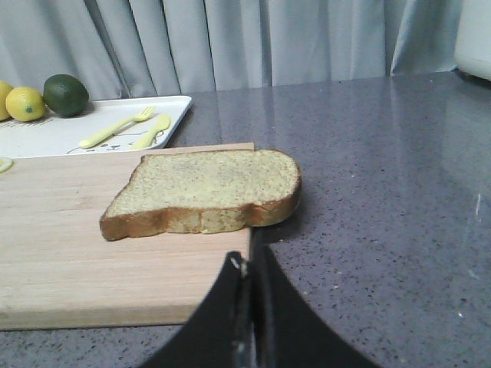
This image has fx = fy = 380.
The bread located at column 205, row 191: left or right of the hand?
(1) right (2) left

2

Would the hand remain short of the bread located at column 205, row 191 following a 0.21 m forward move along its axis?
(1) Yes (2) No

2

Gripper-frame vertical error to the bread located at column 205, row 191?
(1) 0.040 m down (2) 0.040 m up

1

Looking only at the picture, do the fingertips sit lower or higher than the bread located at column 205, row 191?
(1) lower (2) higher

1

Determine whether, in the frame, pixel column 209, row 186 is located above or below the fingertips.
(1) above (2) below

1

